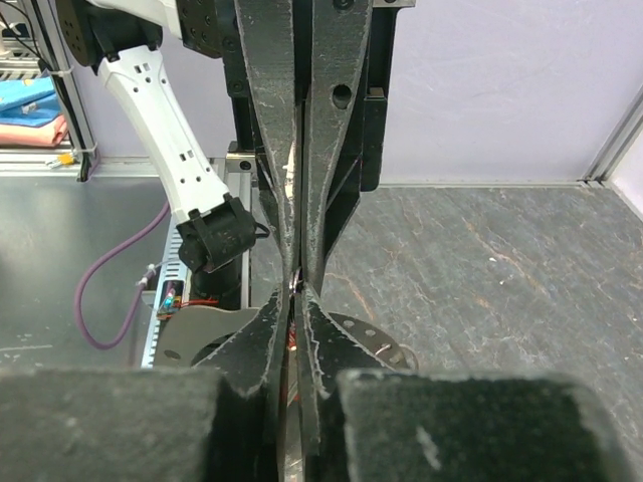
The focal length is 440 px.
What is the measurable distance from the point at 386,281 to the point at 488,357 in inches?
6.67

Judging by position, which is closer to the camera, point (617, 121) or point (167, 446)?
point (167, 446)

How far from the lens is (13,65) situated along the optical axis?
986 millimetres

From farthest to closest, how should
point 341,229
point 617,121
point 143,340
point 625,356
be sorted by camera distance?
point 617,121 > point 625,356 > point 143,340 > point 341,229

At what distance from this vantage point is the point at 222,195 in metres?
0.505

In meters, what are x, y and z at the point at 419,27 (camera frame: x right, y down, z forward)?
(0.153, -0.337, 0.692)

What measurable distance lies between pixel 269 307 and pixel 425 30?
703 mm

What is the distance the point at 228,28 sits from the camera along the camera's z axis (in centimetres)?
17.1

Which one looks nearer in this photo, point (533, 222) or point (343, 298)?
point (343, 298)

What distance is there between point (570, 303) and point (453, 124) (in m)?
0.375

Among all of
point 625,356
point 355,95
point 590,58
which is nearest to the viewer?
point 355,95

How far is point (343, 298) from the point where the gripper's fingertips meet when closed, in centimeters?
47.4

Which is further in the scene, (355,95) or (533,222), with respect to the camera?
(533,222)

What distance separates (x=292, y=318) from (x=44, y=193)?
0.762m

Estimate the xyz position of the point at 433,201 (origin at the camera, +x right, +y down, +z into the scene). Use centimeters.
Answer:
(19.9, -7.1, 79.1)

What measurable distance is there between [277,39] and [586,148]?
36.45 inches

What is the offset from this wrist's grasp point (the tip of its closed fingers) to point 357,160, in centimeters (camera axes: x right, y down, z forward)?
(2.6, -5.4, 5.0)

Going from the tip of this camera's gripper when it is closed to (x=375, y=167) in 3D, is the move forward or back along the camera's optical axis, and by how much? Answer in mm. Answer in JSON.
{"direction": "forward", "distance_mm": 62}

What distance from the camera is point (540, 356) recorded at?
58.2 centimetres

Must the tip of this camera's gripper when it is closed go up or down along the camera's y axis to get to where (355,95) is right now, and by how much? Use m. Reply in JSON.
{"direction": "up", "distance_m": 0.072}

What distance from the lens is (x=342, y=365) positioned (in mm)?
80

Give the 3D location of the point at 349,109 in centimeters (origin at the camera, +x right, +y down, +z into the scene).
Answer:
(1.0, -4.9, 16.4)

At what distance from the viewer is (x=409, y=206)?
0.776m

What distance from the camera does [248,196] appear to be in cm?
75.5

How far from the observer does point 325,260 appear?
0.572 feet

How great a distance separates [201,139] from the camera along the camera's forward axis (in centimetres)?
79.1

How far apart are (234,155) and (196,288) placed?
0.392 meters
